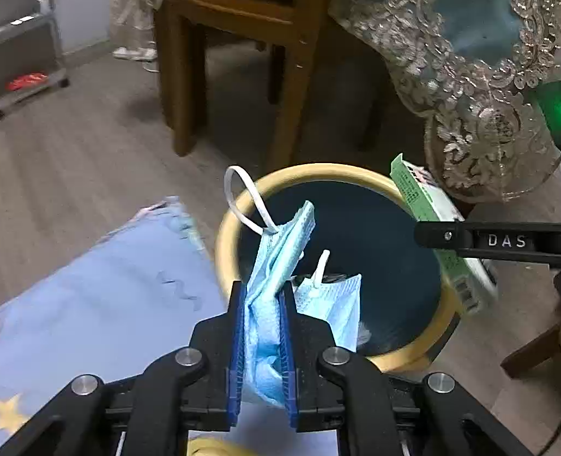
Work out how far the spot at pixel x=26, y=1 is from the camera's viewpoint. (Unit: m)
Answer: I'd say 0.774m.
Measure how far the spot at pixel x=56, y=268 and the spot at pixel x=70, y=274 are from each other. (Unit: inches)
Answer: 13.5in or so.
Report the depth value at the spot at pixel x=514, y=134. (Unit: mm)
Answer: The depth is 294mm.
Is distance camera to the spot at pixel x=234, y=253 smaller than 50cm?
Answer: yes
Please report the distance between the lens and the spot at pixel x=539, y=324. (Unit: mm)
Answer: Roughly 582mm from the viewpoint.
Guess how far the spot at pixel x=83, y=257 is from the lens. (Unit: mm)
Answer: 322mm, roughly.
